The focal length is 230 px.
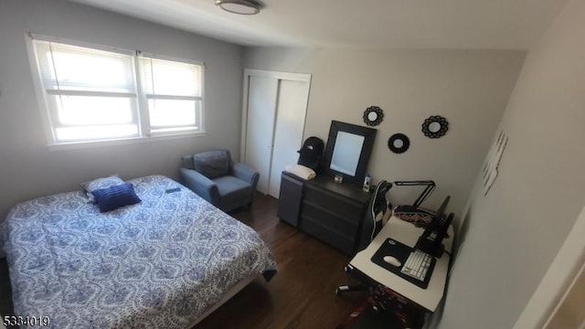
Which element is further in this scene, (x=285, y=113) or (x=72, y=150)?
(x=285, y=113)

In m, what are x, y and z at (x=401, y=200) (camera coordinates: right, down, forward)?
(1.28, 0.42, 2.69)

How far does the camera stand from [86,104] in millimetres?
2520

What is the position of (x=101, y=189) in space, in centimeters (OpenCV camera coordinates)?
(-196, 26, 237)

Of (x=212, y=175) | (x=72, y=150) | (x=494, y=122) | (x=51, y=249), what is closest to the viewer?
(x=51, y=249)

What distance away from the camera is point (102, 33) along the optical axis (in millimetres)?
2396

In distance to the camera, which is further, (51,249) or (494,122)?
(494,122)

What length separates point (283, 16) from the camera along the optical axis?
5.63 ft

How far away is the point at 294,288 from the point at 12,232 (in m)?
2.39

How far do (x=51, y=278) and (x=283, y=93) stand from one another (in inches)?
121

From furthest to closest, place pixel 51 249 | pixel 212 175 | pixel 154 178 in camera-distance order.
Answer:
pixel 212 175 → pixel 154 178 → pixel 51 249

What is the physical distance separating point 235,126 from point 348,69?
2.16m

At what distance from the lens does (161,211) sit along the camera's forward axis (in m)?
2.35

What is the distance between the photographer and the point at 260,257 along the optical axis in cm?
203

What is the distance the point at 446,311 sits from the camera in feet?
3.95

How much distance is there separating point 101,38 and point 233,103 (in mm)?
1807

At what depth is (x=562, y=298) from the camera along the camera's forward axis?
0.39 metres

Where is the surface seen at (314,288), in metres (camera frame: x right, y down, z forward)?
(0.22, 1.23, 2.28)

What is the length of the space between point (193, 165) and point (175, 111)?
820mm

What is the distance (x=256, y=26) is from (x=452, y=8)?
161 cm

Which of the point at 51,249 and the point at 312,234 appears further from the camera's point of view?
the point at 312,234

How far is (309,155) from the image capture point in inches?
125

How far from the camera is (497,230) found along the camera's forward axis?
2.75 feet
